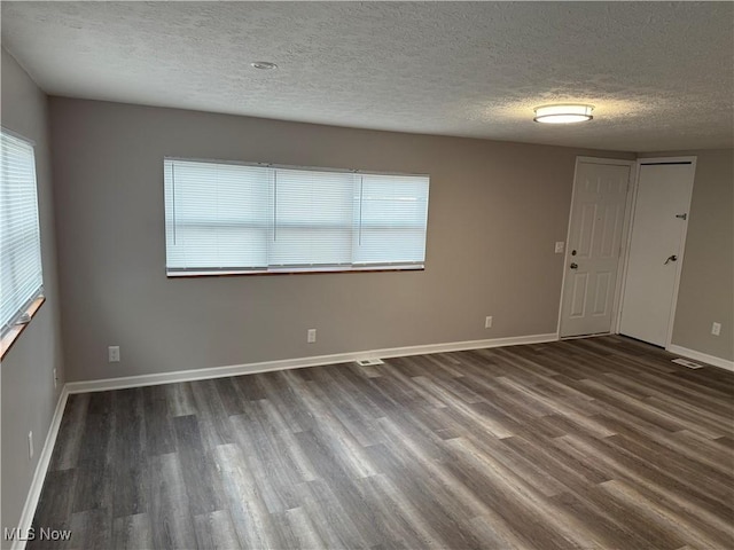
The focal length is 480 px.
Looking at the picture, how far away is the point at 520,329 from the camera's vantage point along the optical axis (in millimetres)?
5410

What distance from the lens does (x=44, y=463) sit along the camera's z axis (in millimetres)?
2627

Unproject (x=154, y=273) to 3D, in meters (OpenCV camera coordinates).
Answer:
(-1.67, -0.01, 3.75)

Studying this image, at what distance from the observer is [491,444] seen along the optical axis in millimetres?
3168

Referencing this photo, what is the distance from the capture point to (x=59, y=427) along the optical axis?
122 inches

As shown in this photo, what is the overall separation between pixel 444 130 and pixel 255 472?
122 inches

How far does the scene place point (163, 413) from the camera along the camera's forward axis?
340 cm

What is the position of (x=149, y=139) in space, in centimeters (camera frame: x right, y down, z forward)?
(-163, -102, 359)

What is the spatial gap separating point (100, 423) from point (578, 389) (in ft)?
12.4

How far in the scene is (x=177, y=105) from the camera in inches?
138

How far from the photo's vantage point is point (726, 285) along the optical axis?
480cm

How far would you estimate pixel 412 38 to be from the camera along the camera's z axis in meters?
1.81

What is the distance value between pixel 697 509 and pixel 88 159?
174 inches

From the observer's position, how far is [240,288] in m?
4.04

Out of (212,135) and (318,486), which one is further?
(212,135)

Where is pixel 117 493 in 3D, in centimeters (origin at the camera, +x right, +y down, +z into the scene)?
(-129, 113, 248)

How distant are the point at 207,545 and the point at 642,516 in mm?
2182

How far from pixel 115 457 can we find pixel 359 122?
2.93 metres

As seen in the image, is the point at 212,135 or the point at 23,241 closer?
the point at 23,241

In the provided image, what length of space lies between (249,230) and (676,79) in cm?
306

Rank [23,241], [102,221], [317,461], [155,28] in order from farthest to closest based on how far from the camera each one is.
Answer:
[102,221]
[317,461]
[23,241]
[155,28]

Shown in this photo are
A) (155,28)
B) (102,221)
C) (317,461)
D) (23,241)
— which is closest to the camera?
(155,28)

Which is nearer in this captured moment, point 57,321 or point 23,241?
point 23,241
